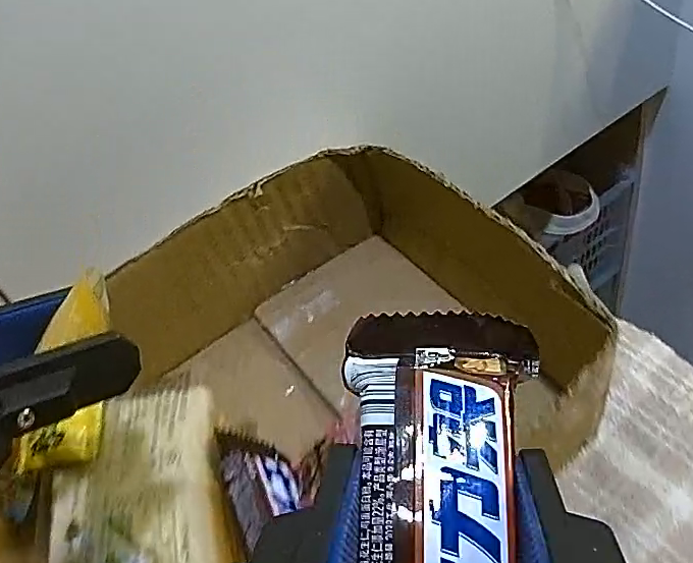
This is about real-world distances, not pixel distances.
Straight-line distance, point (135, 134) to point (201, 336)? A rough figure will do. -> about 11 centimeters
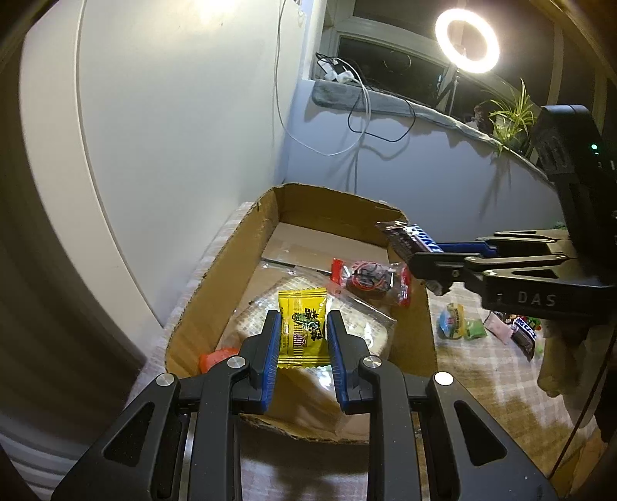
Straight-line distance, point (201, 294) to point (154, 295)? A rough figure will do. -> about 7 centimeters
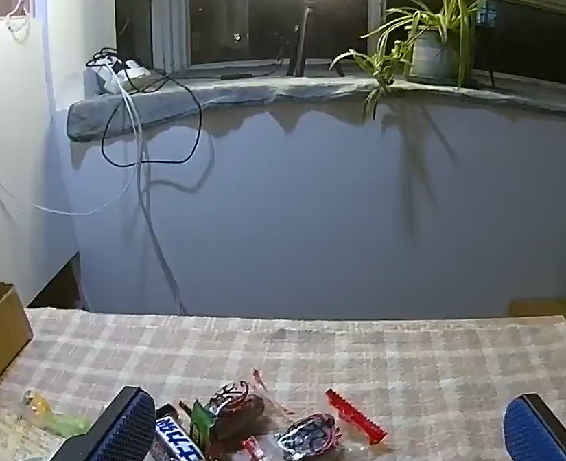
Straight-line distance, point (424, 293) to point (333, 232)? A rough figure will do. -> about 23 centimeters
